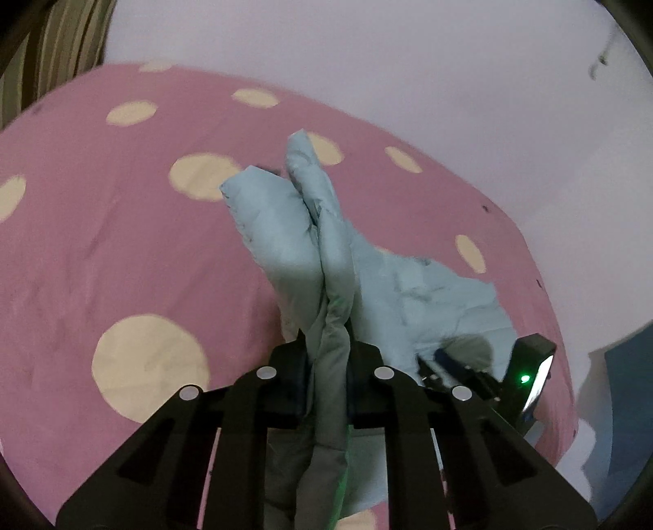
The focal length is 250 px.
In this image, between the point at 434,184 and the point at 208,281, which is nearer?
the point at 208,281

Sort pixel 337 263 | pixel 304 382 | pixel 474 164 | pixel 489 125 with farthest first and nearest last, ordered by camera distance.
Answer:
pixel 474 164 > pixel 489 125 > pixel 337 263 > pixel 304 382

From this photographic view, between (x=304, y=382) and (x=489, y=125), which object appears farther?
(x=489, y=125)

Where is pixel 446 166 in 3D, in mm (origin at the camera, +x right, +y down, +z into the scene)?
(438, -364, 801)

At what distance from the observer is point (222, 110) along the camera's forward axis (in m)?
0.43

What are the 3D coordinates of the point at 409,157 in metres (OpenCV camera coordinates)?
(0.244, -0.323, 0.673)

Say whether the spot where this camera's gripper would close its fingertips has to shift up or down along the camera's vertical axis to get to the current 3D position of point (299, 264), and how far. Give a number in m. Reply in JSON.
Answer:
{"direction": "up", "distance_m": 0.035}

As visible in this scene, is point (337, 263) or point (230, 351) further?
point (230, 351)

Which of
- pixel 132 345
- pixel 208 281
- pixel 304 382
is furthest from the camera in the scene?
pixel 208 281

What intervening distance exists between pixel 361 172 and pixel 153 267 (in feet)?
1.40

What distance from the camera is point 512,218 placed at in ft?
3.19

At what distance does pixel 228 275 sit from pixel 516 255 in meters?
0.98

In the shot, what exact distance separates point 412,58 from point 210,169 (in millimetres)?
646

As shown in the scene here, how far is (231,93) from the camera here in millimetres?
481

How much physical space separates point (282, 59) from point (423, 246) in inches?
25.09

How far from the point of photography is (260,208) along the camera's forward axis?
0.392 feet

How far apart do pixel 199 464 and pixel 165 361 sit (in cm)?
18.0

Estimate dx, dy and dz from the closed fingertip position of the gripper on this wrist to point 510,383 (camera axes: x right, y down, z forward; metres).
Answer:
(0.150, 0.061, 0.017)

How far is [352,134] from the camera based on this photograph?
590mm

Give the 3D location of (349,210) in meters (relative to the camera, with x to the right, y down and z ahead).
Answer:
(0.038, -0.093, 0.413)

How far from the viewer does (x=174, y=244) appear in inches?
9.75

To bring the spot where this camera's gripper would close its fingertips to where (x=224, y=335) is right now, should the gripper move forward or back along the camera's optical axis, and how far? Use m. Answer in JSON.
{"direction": "forward", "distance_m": 0.094}

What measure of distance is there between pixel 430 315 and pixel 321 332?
0.26m

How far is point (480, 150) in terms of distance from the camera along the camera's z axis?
0.73m

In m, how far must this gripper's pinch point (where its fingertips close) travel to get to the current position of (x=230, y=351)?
0.14

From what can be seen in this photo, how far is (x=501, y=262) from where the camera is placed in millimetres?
634

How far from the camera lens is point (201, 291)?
9.32 inches
